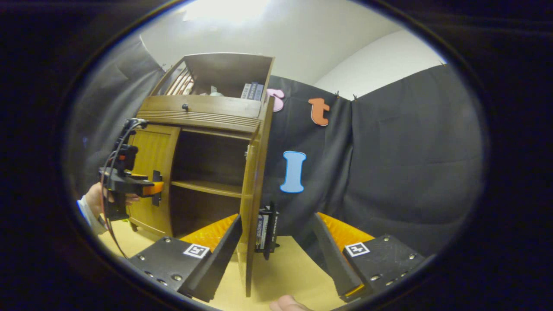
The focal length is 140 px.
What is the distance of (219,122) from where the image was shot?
0.450 metres

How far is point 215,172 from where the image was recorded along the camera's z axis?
720mm

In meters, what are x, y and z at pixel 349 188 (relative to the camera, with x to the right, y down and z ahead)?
(0.653, 0.300, 1.108)

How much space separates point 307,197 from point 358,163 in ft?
1.959

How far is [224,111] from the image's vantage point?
0.457m

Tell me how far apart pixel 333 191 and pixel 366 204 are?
1.079ft

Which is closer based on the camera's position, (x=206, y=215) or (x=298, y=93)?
(x=206, y=215)

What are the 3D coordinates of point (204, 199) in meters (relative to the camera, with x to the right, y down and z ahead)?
(-0.430, 0.276, 0.711)

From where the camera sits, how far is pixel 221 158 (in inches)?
29.18

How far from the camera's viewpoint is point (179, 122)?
1.344 feet

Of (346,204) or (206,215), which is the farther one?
(346,204)

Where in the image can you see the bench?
[285,276]

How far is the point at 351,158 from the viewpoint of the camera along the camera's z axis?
1.203 m

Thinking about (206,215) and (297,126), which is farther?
(297,126)

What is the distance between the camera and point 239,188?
1.909ft

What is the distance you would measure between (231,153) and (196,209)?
445mm

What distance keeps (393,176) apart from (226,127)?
3.469 ft

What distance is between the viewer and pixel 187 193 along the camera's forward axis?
2.217 ft
